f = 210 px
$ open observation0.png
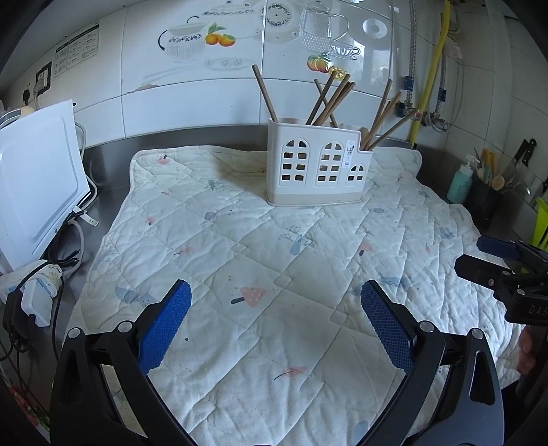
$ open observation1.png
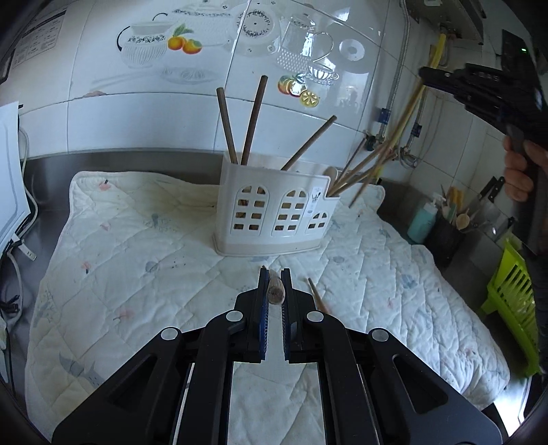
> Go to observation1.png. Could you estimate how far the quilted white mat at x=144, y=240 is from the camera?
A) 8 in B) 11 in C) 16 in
B)
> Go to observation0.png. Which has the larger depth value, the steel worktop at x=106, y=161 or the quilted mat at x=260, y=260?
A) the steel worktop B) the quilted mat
A)
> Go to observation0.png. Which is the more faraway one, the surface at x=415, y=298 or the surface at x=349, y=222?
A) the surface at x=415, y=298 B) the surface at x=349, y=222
B)
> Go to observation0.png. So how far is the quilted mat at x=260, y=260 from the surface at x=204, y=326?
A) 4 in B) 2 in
A)
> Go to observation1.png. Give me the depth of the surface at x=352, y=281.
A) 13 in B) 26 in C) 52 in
A)
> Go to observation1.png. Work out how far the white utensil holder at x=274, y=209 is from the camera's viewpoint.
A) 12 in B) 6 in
A)
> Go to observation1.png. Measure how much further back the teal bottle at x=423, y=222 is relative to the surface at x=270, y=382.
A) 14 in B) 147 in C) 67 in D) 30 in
A)
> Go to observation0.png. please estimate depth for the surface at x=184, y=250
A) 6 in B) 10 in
B)
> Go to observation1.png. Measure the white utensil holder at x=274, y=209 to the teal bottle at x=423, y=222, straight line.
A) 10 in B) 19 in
B)
